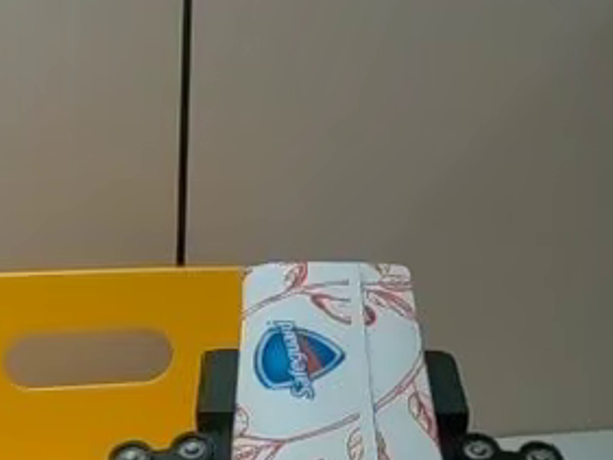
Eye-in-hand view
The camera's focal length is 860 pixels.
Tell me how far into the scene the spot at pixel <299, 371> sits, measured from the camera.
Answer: 15.6 cm, roughly.
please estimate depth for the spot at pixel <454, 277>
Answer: About 46.1 cm.
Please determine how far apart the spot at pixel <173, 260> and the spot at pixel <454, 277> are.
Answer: ~15.0 cm
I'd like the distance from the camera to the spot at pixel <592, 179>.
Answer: That's 45.7 cm.
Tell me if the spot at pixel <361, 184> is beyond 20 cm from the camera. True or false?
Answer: True
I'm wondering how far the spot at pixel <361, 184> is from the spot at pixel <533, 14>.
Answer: I get 11.8 cm.
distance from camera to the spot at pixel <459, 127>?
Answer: 43.1 cm or so.
